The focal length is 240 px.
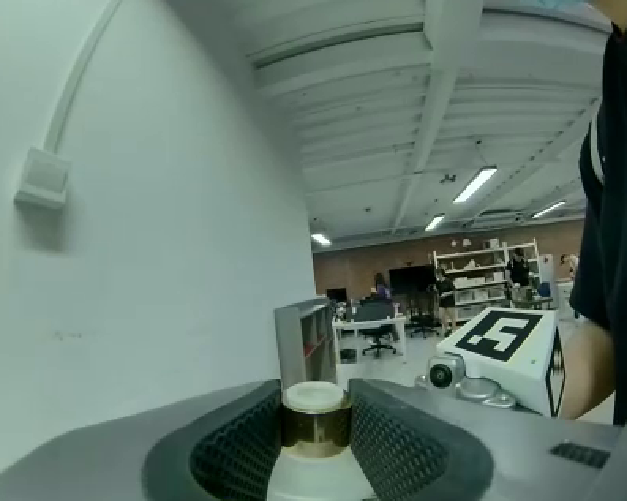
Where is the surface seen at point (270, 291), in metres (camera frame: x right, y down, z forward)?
(-0.234, 0.225, 1.277)

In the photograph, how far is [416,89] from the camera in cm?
184.1

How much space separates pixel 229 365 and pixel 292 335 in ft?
1.567

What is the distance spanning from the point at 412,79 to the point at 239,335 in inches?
90.84

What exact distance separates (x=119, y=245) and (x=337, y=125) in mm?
2384

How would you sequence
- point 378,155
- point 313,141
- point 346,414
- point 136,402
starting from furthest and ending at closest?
1. point 378,155
2. point 313,141
3. point 136,402
4. point 346,414

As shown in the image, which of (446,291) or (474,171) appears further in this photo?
(446,291)

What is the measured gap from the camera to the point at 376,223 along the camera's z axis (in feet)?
17.113

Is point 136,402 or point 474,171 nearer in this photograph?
point 136,402

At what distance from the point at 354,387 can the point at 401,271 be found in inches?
227.98

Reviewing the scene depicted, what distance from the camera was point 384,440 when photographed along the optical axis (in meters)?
0.072

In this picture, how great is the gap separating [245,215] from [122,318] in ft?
2.518

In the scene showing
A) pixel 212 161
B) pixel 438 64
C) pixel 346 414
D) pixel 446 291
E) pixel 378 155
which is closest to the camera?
pixel 346 414

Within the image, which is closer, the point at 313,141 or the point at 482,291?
the point at 313,141

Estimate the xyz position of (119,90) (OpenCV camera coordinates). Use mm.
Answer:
(-513, -434, 465)

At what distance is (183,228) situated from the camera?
696 millimetres

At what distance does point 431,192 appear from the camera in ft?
13.215

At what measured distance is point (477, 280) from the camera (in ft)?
17.656

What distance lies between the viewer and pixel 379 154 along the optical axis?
115.85 inches

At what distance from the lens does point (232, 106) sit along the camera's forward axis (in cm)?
112.3

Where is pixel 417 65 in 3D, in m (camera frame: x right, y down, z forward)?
(0.830, -1.501, 1.573)

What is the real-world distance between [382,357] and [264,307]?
3784mm

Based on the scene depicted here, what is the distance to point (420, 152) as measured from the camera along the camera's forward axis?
2626mm
